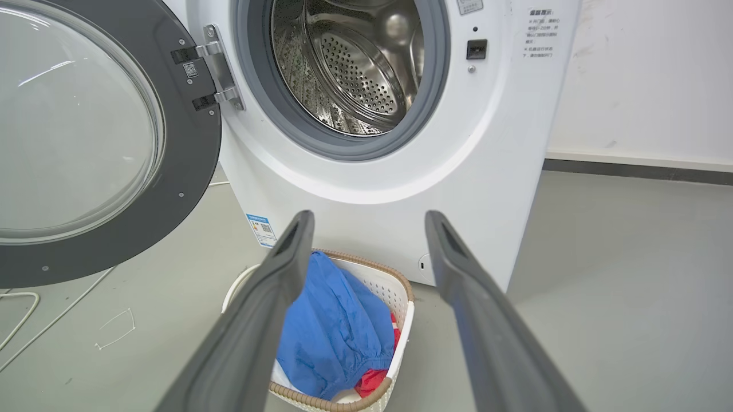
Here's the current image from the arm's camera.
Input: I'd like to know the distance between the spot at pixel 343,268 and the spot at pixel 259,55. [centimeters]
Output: Roughly 41 cm in a straight line.
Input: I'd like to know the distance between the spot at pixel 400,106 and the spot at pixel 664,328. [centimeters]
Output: Roughly 75 cm in a straight line.
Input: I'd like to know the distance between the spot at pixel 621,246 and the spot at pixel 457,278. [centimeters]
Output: Roughly 84 cm in a straight line.
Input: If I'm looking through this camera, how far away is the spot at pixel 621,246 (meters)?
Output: 0.66 m or so.
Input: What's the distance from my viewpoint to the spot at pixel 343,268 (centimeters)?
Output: Approximately 55 cm.
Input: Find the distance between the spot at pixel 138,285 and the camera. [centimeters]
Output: Roughly 76 cm.
